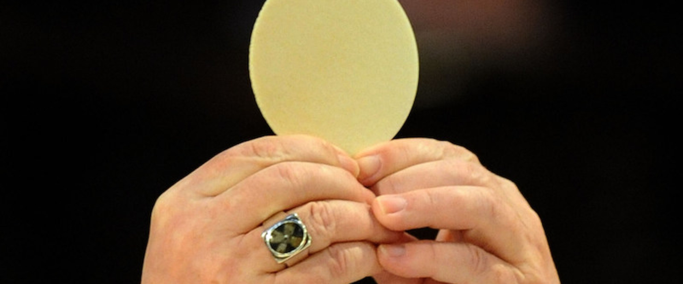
- sensor-to-silver ring @ (x=287, y=238) distance: 14.3 inches
- the surface at (x=401, y=148) depth: 15.8 inches
- the surface at (x=298, y=191) / the silver ring @ (x=287, y=238) distance: 0.8 inches
